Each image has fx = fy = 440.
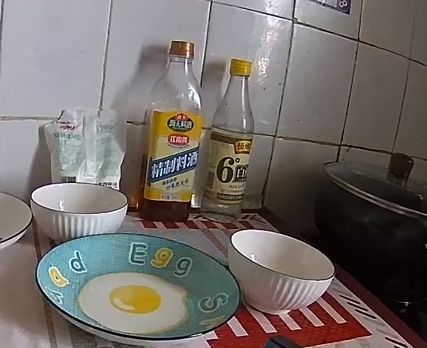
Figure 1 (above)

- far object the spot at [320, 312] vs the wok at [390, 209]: The wok at [390, 209].
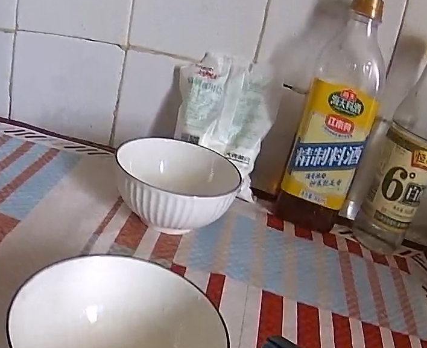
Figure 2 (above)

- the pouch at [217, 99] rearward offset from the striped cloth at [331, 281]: 87mm.
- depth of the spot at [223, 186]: 435mm.
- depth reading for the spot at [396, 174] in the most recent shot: 464mm.
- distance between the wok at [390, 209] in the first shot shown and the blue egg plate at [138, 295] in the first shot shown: 371mm.
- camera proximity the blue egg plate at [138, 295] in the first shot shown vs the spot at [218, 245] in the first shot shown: The blue egg plate at [138, 295] in the first shot shown.
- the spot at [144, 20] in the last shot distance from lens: 503mm.
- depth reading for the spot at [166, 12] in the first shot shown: 640mm.
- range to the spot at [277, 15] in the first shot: 716mm.
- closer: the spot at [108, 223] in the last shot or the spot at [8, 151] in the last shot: The spot at [108, 223] in the last shot.
